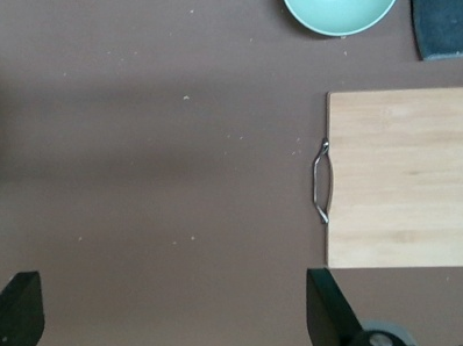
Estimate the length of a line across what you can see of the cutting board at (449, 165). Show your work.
True size: about 23.7 cm
Endpoints: (448, 88), (451, 265)
Apparent size = sqrt((451 - 448)^2 + (265 - 88)^2) = 177 px
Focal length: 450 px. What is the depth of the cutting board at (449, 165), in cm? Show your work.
Depth = focal length * true size / apparent size = 450 * 23.7 / 177 = 60.3 cm
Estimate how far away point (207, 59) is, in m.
0.567
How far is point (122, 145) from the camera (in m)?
0.595
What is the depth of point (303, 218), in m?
0.600
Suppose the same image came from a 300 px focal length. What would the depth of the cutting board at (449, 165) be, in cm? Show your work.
Depth = focal length * true size / apparent size = 300 * 23.7 / 177 = 40.2 cm
